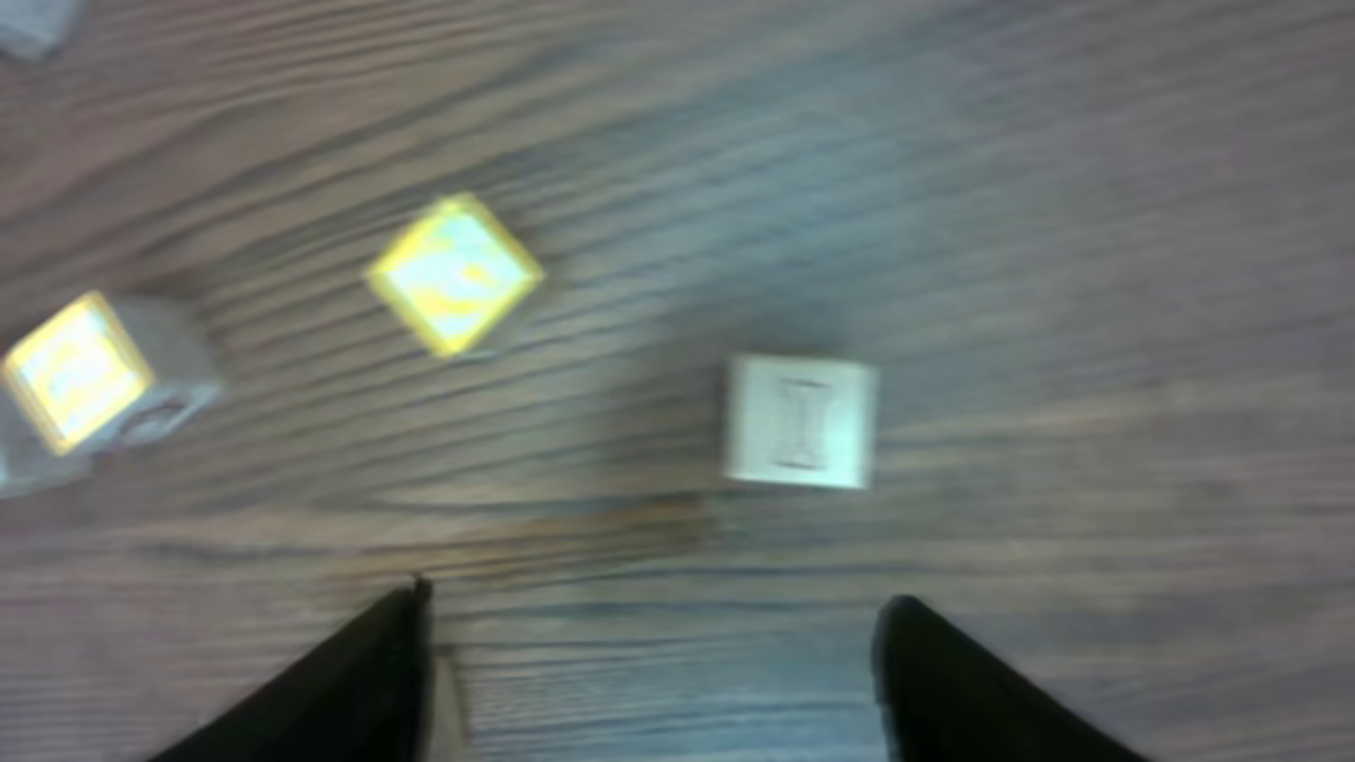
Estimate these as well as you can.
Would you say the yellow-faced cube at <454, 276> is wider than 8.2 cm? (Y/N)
N.

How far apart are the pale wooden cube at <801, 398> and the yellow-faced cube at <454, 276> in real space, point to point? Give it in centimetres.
8.7

